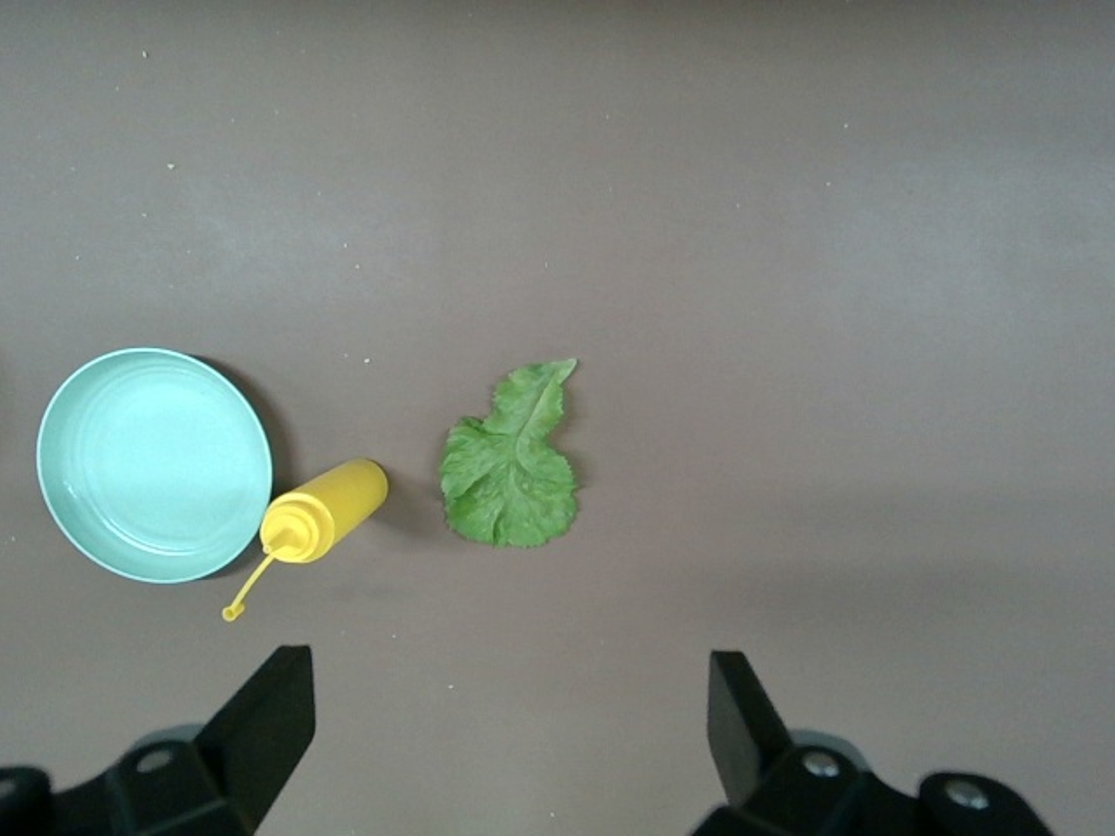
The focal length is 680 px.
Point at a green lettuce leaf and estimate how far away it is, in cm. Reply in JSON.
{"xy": [509, 472], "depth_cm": 55.7}
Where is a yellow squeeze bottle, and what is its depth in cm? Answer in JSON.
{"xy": [323, 512], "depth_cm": 43.7}
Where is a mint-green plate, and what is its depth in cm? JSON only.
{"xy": [154, 460], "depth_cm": 57.3}
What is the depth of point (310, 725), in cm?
15.3
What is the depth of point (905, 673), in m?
0.578
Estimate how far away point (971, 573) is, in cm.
56.5
